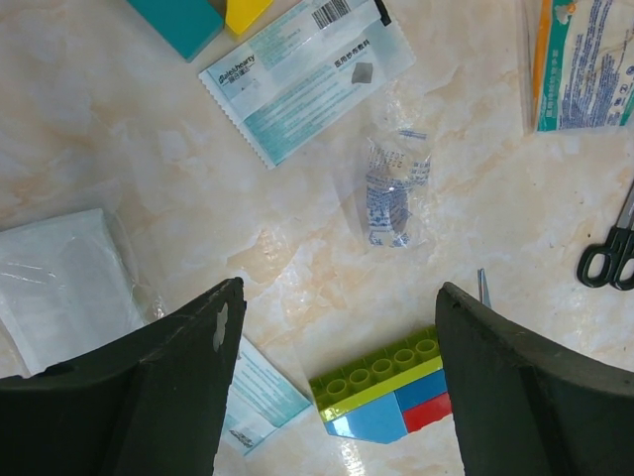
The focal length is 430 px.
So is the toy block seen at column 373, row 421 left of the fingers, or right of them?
right

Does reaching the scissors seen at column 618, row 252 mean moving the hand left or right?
right

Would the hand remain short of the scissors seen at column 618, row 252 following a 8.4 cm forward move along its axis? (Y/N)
Y

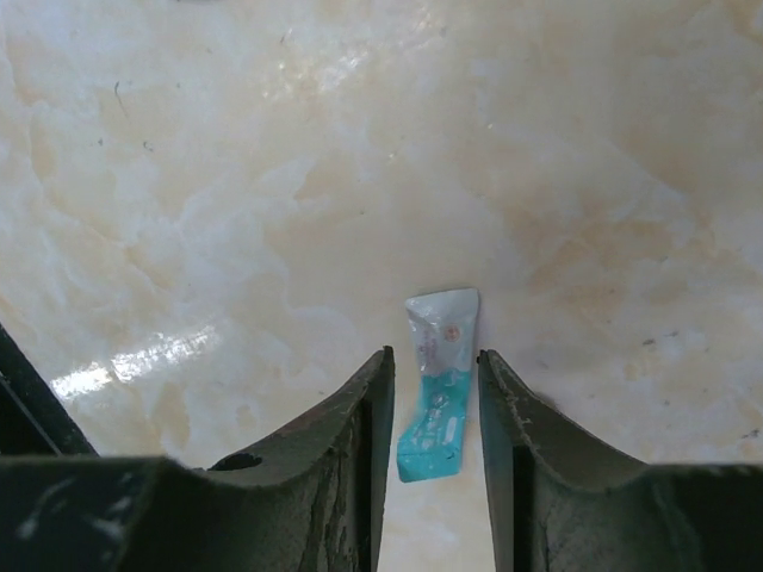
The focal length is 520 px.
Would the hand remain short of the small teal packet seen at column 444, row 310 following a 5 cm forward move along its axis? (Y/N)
N

